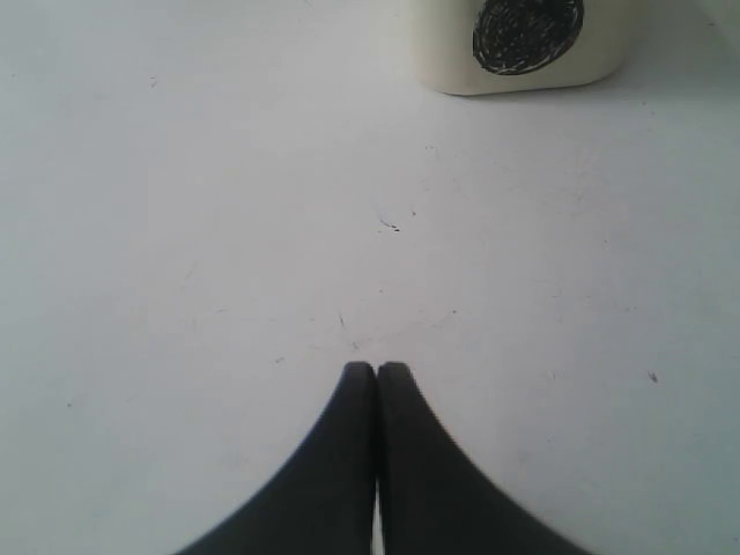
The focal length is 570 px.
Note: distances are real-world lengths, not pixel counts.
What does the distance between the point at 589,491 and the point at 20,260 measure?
1.027 ft

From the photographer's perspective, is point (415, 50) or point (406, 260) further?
point (415, 50)

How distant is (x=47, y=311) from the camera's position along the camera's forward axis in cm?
29.8

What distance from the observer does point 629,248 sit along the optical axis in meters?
0.300

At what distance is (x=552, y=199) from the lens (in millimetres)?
331

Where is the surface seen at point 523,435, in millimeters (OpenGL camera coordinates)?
(63, -74, -232)

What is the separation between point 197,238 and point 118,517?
0.153 meters

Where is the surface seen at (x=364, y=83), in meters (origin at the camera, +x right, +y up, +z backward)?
(-0.002, 0.129, -0.437)

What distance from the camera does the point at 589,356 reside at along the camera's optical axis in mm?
256

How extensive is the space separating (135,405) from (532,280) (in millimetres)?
197

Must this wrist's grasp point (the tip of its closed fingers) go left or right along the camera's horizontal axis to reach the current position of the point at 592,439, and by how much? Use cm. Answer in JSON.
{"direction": "right", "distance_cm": 8.8}

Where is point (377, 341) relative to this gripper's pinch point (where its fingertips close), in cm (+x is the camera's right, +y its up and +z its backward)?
(0.3, -1.1, -15.0)

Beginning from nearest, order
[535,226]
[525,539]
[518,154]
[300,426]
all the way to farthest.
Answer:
1. [525,539]
2. [300,426]
3. [535,226]
4. [518,154]

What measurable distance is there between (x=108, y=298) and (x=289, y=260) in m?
0.096

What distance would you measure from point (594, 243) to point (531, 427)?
117 mm

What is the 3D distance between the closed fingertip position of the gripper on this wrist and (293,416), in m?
0.136

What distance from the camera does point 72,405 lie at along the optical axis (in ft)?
0.845

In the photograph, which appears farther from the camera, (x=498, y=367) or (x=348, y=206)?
(x=348, y=206)

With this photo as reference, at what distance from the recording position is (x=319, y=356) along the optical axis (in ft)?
0.873

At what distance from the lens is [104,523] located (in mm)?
221

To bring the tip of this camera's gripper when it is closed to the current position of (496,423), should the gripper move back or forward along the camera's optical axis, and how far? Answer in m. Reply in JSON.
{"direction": "forward", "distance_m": 0.117}

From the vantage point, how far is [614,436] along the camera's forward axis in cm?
22.9

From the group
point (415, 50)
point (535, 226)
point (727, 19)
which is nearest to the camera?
point (535, 226)

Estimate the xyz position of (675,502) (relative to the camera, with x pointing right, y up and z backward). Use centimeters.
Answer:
(11.3, -9.2, -21.1)

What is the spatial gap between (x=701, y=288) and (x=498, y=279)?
9.5 cm

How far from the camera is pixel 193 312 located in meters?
0.290

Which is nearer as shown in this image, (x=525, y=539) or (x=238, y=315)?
(x=525, y=539)
